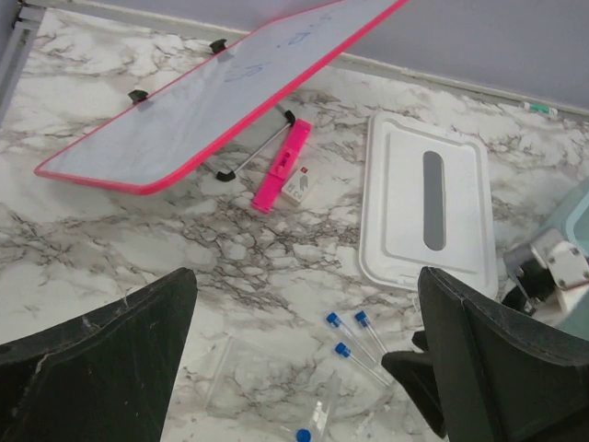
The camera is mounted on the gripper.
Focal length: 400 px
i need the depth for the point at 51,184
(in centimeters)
49.3
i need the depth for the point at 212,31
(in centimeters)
64.9
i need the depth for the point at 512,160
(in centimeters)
67.4
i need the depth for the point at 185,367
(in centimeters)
43.9
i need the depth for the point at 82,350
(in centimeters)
8.1
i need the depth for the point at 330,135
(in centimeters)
61.0
